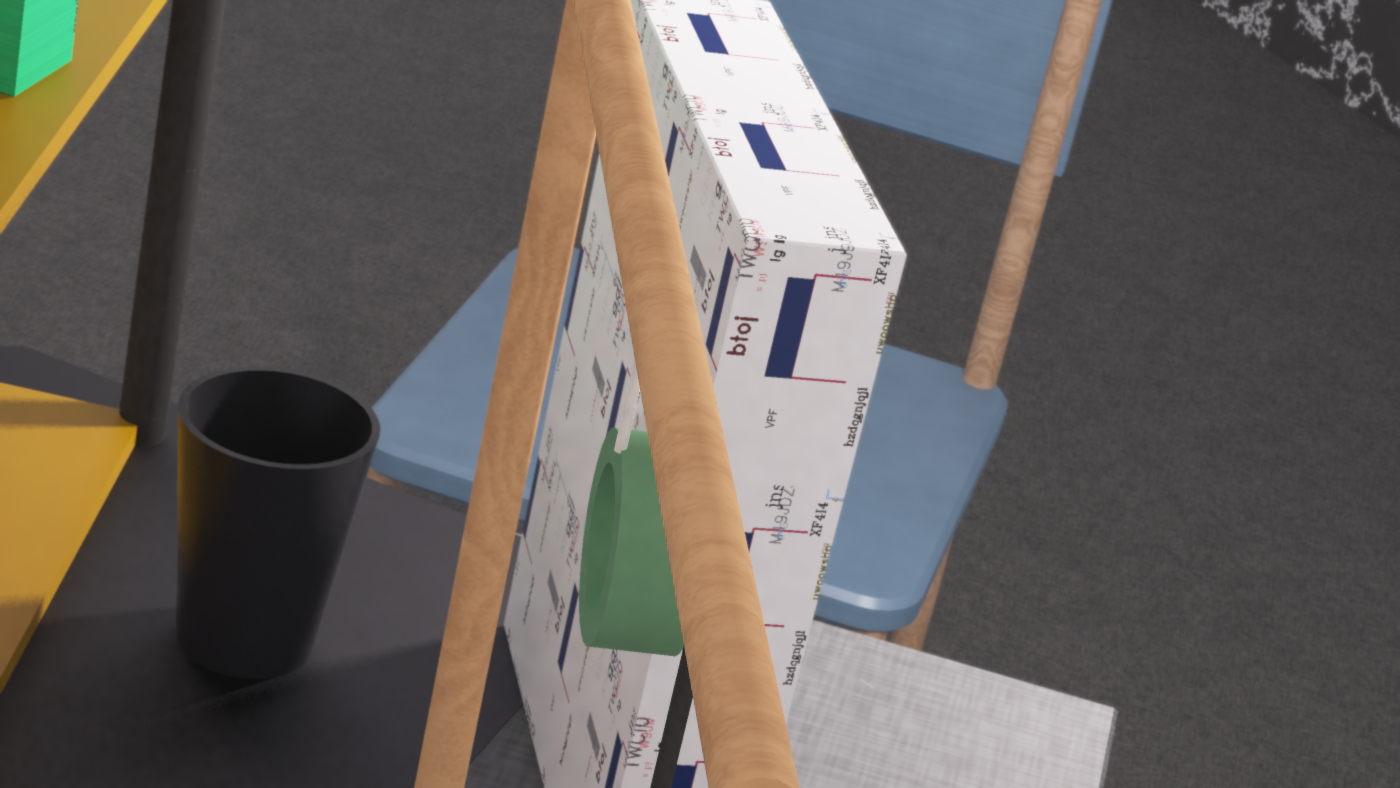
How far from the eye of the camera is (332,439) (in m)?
1.160

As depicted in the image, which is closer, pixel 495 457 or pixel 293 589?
pixel 495 457

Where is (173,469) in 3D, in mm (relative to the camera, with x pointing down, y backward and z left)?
(31, -1269, 214)

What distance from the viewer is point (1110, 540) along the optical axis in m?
3.366

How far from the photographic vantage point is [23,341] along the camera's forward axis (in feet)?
10.734

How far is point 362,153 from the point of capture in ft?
12.637

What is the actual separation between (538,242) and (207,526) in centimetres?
34.8

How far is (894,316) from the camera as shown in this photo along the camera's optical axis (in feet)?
12.298

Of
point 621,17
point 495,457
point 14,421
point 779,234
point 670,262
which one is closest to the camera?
point 670,262

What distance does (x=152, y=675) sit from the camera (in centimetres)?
114.0

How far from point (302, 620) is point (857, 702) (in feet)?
0.733

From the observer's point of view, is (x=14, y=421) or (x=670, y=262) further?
(x=14, y=421)

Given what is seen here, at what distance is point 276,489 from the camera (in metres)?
1.101

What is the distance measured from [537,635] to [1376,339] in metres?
2.967

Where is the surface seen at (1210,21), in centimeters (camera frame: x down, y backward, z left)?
(-58.7, -492.3, -80.4)

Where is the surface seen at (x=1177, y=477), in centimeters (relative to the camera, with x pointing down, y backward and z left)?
(9.4, -352.8, -53.9)

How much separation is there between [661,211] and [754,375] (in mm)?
301

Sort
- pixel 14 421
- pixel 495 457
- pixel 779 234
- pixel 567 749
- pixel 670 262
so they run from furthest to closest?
pixel 14 421 → pixel 567 749 → pixel 779 234 → pixel 495 457 → pixel 670 262

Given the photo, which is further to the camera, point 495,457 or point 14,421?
point 14,421

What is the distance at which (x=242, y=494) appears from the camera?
1.103 m

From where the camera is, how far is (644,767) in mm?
1018

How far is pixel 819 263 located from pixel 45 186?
2.784m

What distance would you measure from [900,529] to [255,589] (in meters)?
1.259
